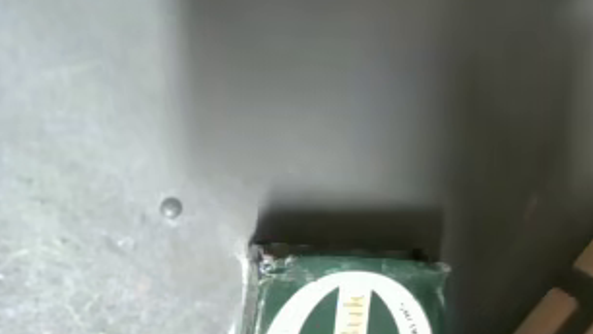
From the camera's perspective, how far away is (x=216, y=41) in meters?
0.197

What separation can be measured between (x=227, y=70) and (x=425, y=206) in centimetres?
8.1

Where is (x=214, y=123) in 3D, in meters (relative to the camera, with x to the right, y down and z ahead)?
(-0.025, -0.014, 0.200)

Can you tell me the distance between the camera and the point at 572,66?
0.221 metres

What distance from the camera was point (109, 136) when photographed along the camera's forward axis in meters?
0.196

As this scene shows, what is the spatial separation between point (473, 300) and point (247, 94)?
109mm

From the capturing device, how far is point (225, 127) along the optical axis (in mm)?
201

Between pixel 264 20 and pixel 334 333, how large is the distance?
9.9 cm

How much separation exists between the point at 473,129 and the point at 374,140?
3.7cm

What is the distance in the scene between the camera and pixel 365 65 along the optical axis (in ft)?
0.675

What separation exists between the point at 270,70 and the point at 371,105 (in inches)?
1.39

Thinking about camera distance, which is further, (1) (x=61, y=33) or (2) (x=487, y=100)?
(2) (x=487, y=100)

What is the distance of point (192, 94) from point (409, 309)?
3.78 inches

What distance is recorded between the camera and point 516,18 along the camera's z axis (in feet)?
0.701

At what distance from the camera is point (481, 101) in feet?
0.708

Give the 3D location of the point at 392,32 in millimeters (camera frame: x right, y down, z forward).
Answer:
(32, -45, 206)

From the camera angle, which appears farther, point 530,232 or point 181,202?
point 530,232

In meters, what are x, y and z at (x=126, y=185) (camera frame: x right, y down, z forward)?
(-0.052, 0.006, 0.199)

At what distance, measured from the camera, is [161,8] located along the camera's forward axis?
0.636 ft

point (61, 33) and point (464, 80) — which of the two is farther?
point (464, 80)

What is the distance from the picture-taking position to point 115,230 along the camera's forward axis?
0.201 m
